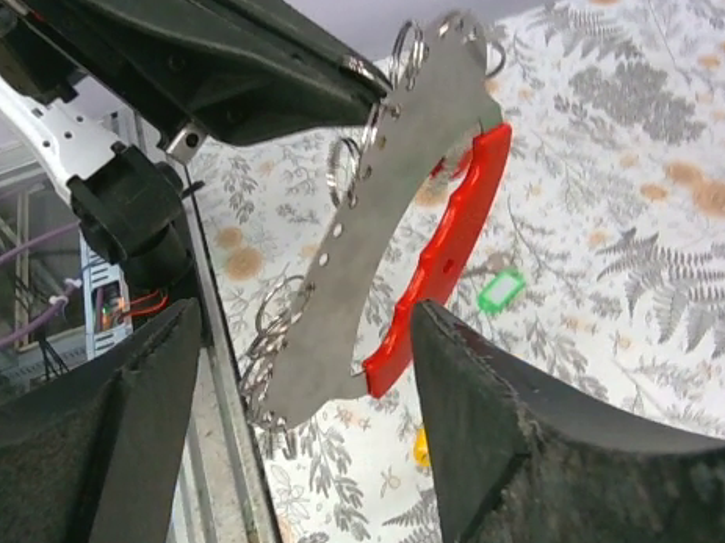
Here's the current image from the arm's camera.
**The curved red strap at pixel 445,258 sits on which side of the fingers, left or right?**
Right.

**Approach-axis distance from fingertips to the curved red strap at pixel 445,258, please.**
2.3 inches.

